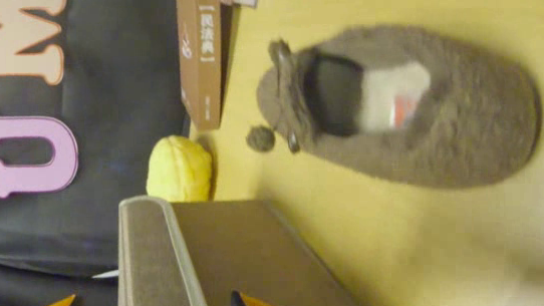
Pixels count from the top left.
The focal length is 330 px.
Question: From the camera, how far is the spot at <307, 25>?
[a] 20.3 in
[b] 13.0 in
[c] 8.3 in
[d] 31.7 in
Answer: b

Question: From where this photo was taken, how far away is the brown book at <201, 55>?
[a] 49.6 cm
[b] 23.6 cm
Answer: a

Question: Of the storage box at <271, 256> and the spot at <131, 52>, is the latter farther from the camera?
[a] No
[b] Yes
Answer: b

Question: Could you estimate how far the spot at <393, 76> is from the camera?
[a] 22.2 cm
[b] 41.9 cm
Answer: a

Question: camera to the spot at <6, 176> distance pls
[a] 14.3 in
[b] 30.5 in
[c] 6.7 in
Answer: b

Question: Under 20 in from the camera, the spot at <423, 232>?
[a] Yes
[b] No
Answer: a

